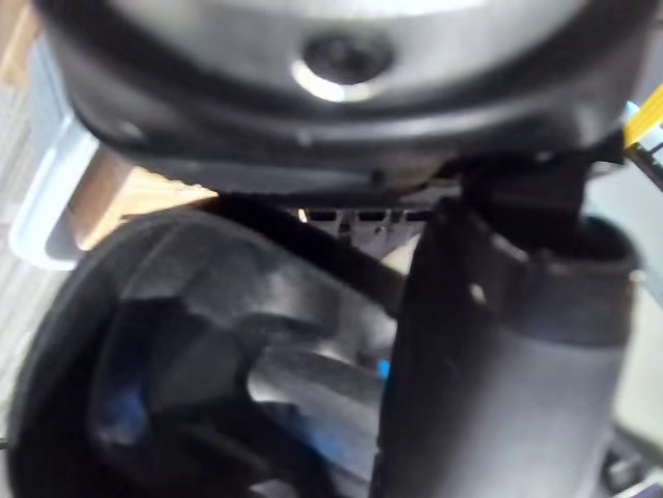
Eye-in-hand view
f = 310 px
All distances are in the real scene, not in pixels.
1. What distance separates the spot at pixel (89, 79) from the spot at pixel (86, 310)? Roughly is fine.
Around 3 inches.
2. What depth does the camera see the spot at pixel (74, 280) at? Roughly is fine.
That's 4 inches.
3. Estimate the camera's range to the spot at pixel (86, 310). Roughly is fine.
Estimated at 4 inches.
4. I want to know how far the spot at pixel (161, 335) is from the camera. Roughly is fine.
About 5 inches.
5. What's the range from the camera to the spot at pixel (105, 389)? Roughly is fine.
Around 4 inches.
